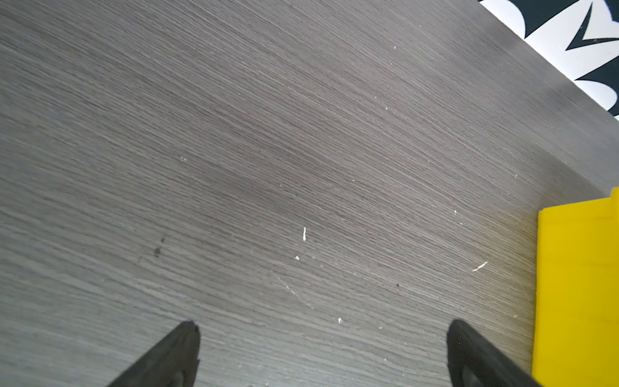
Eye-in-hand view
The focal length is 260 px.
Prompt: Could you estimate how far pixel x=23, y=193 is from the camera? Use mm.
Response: about 150 mm

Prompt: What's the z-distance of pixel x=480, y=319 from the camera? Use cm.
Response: about 23.7 cm

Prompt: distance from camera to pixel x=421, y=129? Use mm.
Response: about 264 mm

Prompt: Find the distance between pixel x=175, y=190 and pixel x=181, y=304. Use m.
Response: about 0.069 m

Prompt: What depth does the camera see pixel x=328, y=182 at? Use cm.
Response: about 21.4 cm

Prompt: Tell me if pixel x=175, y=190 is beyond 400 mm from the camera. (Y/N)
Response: N

